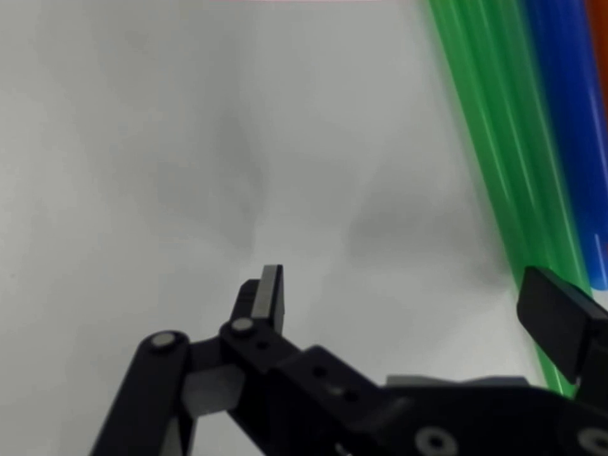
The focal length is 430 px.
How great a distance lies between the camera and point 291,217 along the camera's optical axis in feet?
0.55

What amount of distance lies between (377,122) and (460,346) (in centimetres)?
10.0

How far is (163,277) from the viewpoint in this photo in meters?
0.19

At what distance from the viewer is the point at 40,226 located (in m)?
0.19

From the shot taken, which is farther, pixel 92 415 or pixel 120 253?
pixel 92 415

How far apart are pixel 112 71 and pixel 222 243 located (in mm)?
75

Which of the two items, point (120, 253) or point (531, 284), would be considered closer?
point (531, 284)

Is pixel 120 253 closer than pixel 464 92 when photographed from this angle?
No

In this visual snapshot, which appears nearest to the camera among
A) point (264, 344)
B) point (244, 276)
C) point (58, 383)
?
point (264, 344)

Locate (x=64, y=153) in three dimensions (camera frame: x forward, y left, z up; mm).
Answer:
(174, 95, 30)

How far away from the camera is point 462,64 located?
0.432 feet

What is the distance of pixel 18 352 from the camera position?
231mm

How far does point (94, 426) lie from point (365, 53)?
24.2 cm

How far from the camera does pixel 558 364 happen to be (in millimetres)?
130

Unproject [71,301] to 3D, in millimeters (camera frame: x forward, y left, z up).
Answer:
(208, 110, -35)

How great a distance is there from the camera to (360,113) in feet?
0.48

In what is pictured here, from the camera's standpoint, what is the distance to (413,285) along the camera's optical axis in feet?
0.56

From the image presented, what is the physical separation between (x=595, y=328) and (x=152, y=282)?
16.6 centimetres

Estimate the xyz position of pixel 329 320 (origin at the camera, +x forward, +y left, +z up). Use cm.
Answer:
(18.6, -1.1, -4.0)

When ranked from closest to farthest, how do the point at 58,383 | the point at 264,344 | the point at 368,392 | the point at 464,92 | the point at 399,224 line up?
the point at 368,392 → the point at 264,344 → the point at 464,92 → the point at 399,224 → the point at 58,383

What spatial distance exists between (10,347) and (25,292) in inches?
1.63

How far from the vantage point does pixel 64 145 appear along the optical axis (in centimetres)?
17.3

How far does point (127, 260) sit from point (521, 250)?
0.523ft
